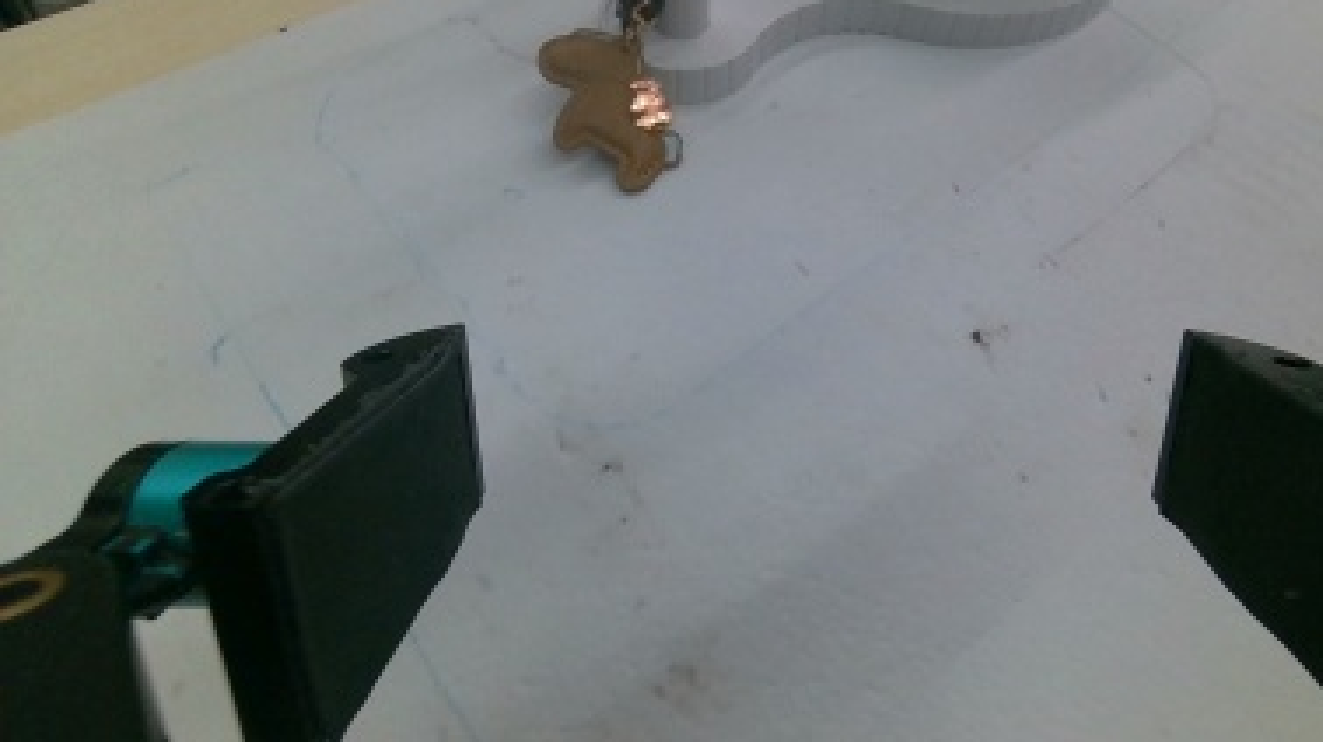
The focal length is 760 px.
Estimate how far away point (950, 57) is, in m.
0.295
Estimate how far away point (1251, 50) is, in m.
0.311
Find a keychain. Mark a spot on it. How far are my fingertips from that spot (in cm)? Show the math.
Where the fingertips would meet: pixel (807, 372), depth: about 11.4 cm
Keychain: pixel (614, 117), depth: about 25.0 cm
Ahead = object depth - fingertip depth = 25.0 - 11.4 = 13.6 cm
Right of the fingertips: about -5.2 cm
Down from the fingertips: about -7.5 cm
Total distance = sqrt(ahead^2 + right^2 + down^2) = sqrt(13.6^2 + (-5.2)^2 + (-7.5)^2) = 16.4 cm
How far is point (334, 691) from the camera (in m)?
0.065
